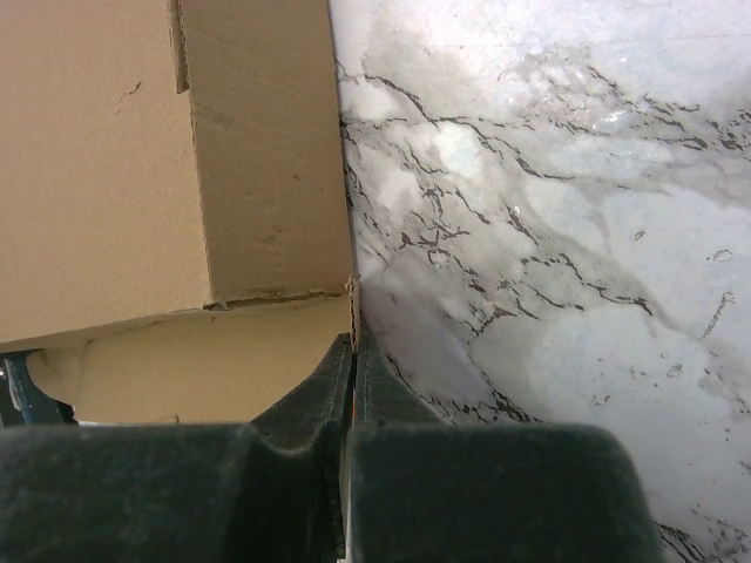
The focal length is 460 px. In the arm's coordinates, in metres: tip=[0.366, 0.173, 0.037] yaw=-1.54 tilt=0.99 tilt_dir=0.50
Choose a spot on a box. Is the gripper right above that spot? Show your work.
Box: at (173, 184)
Spot straight below the gripper: (399, 336)
Gap right in the picture ≈ -0.034 m
Gap up in the picture ≈ 0.050 m
Picture right, in the arm's axes = (cos(yaw), sin(yaw)) = (cos(-1.54), sin(-1.54)) = (0.031, -1.000)
Picture up, in the arm's axes = (-sin(yaw), cos(yaw)) = (1.000, 0.031)
Move = gap right × picture right + gap up × picture up = -0.034 × (0.031, -1.000) + 0.050 × (1.000, 0.031) = (0.049, 0.036) m
Goal = tip + move = (0.366, 0.173) + (0.049, 0.036) = (0.415, 0.209) m
Length of the move = √(0.049² + 0.036²) = 0.061 m
Lined up (within 0.02 m)? 0.061 ≥ 0.02, so no
